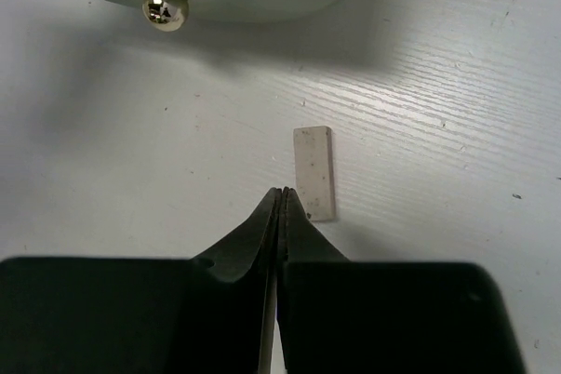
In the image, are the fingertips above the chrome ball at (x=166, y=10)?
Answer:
No
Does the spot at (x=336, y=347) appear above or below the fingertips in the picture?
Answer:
Below
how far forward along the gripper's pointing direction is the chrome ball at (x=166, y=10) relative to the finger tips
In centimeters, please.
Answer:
Roughly 9.0cm
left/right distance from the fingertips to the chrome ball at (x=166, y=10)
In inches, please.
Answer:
Left: 2.4in
